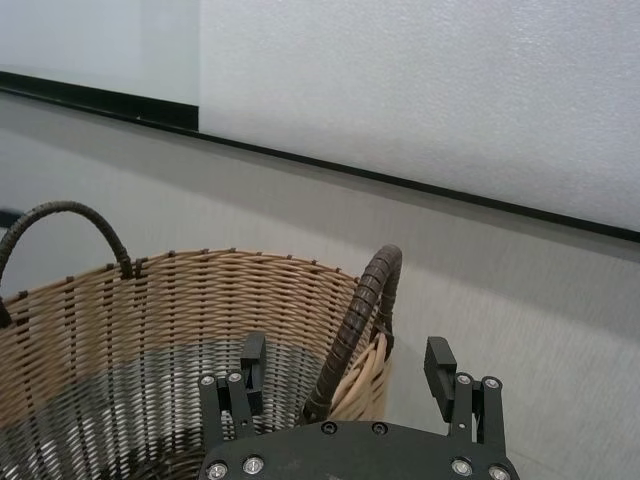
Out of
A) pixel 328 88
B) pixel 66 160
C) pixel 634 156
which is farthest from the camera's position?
pixel 66 160

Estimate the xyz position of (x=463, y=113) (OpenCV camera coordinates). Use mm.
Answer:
(177, -159, 484)

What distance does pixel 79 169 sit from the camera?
1.058m

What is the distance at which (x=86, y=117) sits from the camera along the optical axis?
0.981 meters

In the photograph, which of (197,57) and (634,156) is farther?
(197,57)

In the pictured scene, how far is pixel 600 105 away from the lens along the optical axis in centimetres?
40.8

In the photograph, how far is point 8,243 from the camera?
33.2cm

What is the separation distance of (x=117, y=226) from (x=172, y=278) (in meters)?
0.648

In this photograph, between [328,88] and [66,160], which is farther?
[66,160]

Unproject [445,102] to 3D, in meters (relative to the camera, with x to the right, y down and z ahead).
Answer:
(0.157, -0.175, 0.493)

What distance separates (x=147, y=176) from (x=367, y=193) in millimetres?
559

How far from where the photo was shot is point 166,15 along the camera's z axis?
0.743 meters

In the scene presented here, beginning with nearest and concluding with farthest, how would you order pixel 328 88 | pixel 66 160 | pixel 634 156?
pixel 634 156, pixel 328 88, pixel 66 160

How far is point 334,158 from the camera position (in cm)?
60.0

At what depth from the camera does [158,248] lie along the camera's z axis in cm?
93.3

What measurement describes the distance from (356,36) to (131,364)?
50.9 centimetres

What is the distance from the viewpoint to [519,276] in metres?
0.511

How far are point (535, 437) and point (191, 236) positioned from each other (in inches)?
28.30

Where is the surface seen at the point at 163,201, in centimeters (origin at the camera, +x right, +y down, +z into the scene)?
(-35.3, -9.2, 88.6)

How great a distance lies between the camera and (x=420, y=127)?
51.8 cm

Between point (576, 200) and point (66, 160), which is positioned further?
point (66, 160)

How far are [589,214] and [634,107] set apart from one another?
0.114 m

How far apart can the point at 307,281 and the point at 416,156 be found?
22.2 centimetres
